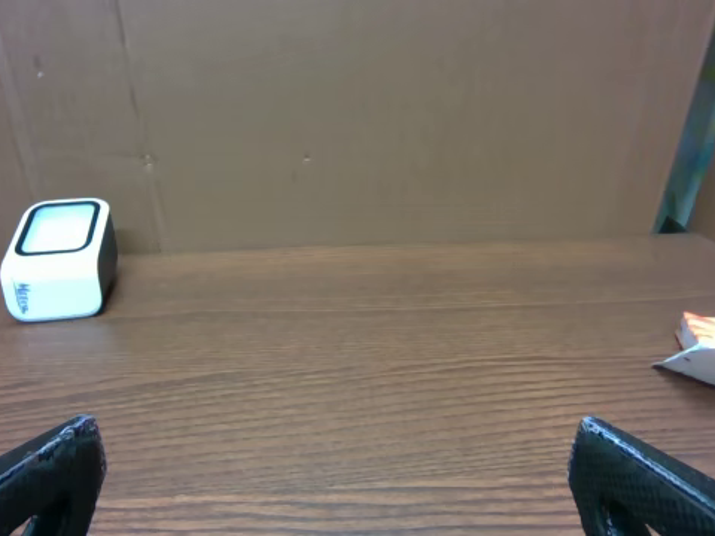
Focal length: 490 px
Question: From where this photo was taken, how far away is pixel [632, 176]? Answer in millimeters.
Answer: 642 millimeters.

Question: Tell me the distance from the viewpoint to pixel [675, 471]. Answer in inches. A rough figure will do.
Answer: 3 inches.

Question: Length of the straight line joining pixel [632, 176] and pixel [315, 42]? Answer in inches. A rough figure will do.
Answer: 17 inches.

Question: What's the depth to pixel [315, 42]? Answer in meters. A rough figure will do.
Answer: 0.53 meters.

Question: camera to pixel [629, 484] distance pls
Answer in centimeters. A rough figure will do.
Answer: 8 centimeters.

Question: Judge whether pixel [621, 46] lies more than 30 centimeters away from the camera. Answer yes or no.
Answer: Yes.

